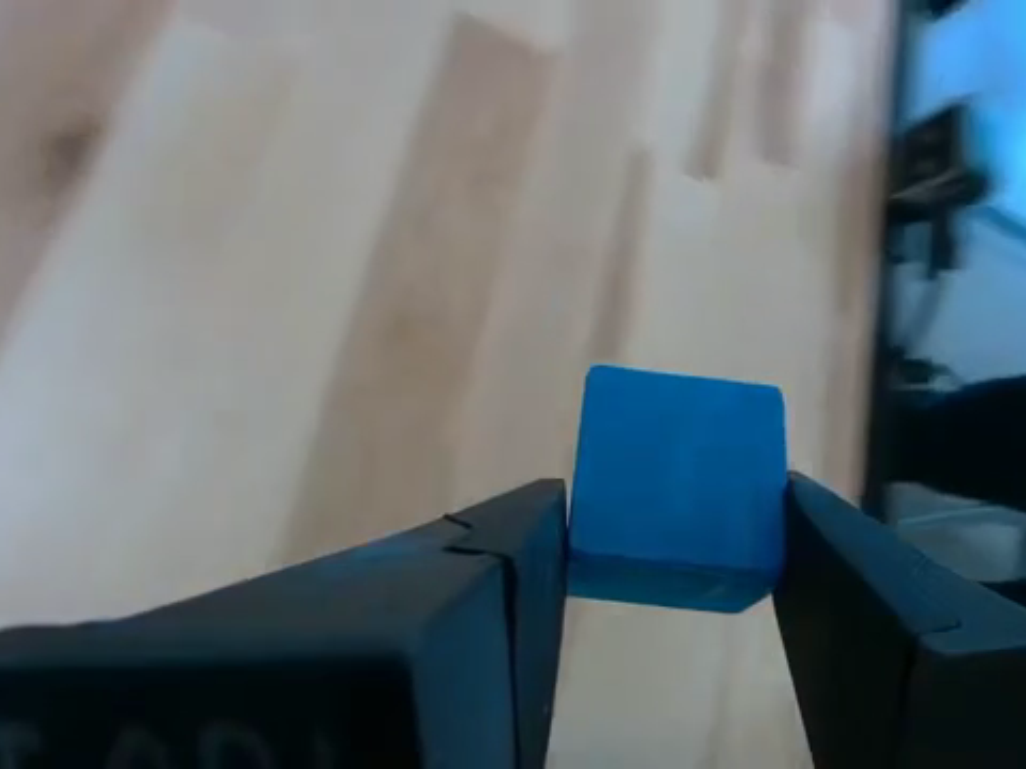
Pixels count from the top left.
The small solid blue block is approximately 2.9 cm in width.
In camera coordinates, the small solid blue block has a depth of 9.2 cm.
